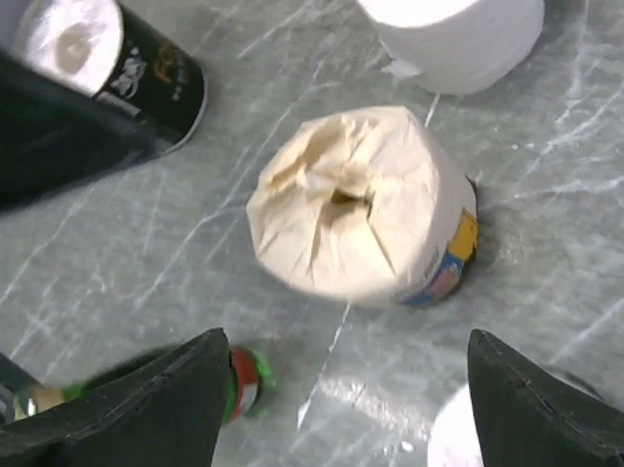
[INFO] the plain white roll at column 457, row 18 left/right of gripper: right
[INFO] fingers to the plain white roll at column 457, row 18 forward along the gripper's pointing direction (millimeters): 226
